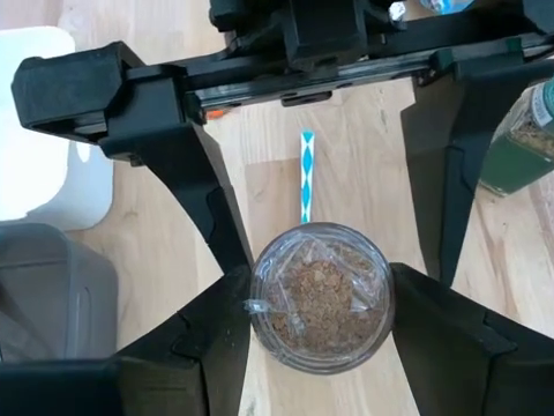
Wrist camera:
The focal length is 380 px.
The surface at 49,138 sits 341 millimetres from the camera.
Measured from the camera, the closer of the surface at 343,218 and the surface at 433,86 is the surface at 433,86.
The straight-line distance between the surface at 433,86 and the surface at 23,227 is 252 millimetres.
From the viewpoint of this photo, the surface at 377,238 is 305 millimetres away.
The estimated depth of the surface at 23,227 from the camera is 242 millimetres.
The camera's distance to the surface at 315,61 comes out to 113 millimetres.
